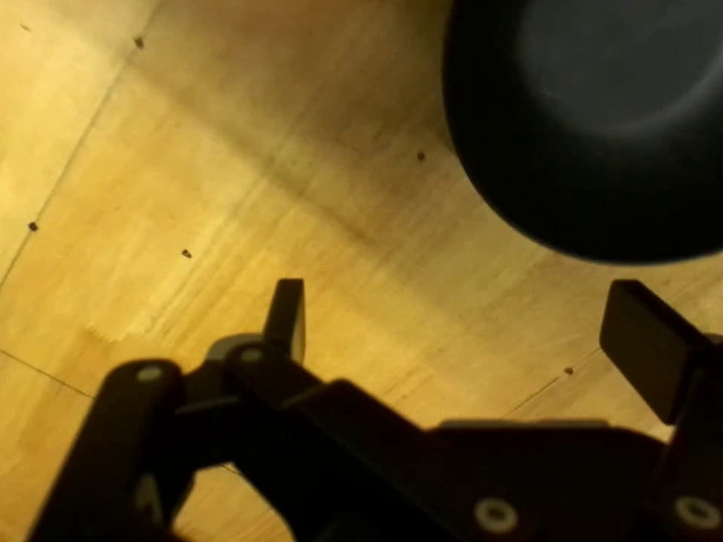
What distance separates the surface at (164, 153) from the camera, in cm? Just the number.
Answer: 30.2
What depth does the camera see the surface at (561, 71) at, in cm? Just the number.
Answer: 27.1
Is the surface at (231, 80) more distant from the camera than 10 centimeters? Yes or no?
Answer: Yes
